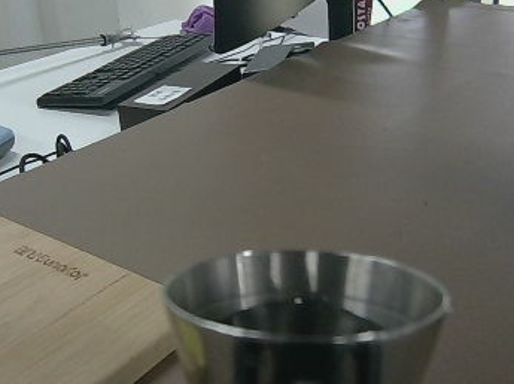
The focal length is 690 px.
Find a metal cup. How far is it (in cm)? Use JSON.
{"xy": [304, 347], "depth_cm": 9.3}
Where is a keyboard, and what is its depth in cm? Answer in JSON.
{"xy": [109, 84], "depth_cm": 118.0}
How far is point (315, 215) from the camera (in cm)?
55.6
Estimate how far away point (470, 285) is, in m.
0.455
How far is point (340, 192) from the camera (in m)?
0.590
